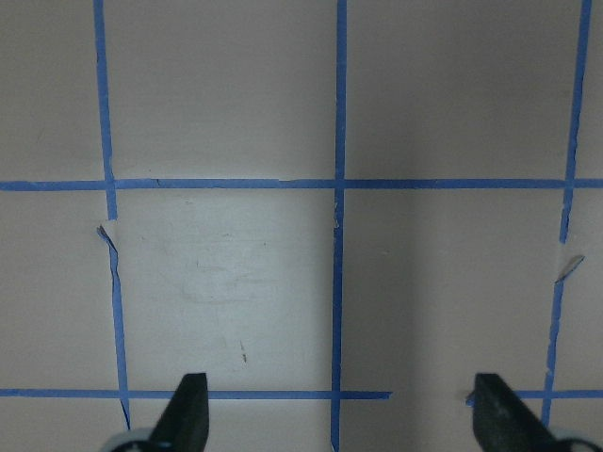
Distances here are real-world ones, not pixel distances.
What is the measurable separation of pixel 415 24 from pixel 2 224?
479 millimetres

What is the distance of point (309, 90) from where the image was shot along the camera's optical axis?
0.443 metres

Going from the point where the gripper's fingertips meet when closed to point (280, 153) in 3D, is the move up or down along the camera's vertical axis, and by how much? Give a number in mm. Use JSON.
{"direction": "up", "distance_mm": 133}

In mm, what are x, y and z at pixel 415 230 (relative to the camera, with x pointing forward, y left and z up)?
(467, -118, -5)

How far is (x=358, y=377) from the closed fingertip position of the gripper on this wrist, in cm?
35.6

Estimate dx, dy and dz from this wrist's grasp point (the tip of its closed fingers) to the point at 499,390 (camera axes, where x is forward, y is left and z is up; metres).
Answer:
(-0.030, -0.046, 0.009)

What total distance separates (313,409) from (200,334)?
155 millimetres

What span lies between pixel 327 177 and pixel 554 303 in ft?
0.943

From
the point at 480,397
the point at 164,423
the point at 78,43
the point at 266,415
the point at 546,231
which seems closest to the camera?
the point at 164,423

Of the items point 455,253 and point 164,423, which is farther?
point 455,253

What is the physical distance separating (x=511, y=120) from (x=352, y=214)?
0.189 meters

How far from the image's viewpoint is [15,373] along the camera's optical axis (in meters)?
0.494

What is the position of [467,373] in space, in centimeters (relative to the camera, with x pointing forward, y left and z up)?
(49.3, -18.4, -16.8)

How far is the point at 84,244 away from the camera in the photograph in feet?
1.539

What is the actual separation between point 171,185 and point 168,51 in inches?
5.32

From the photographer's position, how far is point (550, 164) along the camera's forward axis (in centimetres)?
45.6

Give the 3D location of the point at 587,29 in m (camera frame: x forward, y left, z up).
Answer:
(0.434, -0.282, 0.196)

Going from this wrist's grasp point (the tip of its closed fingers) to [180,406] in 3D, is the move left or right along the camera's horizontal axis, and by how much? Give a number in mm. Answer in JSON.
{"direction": "left", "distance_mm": 47}

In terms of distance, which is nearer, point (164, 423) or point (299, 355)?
point (164, 423)

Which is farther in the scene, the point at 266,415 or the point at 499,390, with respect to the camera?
the point at 266,415

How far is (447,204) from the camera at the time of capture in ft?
1.517

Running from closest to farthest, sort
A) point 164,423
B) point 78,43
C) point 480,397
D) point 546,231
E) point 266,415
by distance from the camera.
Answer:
point 164,423
point 480,397
point 78,43
point 546,231
point 266,415

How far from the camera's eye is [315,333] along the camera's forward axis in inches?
19.12

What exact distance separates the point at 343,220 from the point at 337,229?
1.1 centimetres

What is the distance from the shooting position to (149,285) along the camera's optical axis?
477 mm

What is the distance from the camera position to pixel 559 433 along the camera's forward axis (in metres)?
0.505

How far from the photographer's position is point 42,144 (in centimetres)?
45.2
